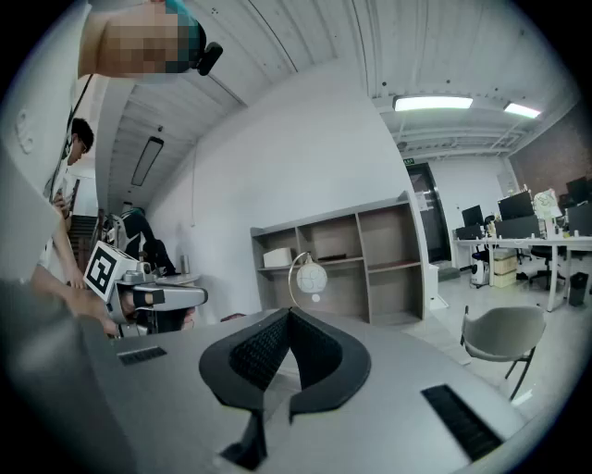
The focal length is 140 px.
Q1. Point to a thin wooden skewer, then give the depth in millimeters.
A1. No thin wooden skewer in this image

